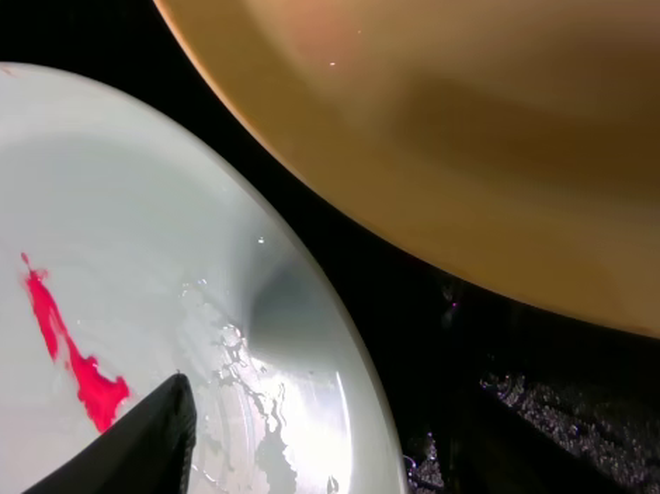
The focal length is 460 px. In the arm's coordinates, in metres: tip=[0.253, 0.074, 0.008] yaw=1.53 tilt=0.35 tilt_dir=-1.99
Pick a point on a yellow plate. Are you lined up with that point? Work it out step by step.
Yellow plate: pixel (607, 235)
Spot straight below the gripper: (312, 386)
Error right in the picture ≈ 0.048 m
Error up in the picture ≈ 0.043 m
Picture right, in the arm's axes = (cos(yaw), sin(yaw)) = (cos(1.53), sin(1.53)) = (0.041, 0.999)
Picture up, in the arm's axes = (-sin(yaw), cos(yaw)) = (-0.999, 0.041)
Move = error right × picture right + error up × picture up = 0.048 × (0.041, 0.999) + 0.043 × (-0.999, 0.041) = (-0.041, 0.050) m
Goal = tip + move = (0.253, 0.074) + (-0.041, 0.050) = (0.212, 0.124) m
Distance to move = √((-0.041)² + 0.050²) = 0.065 m
Lined up (within 0.02 m)? 0.065 ≥ 0.02, so no
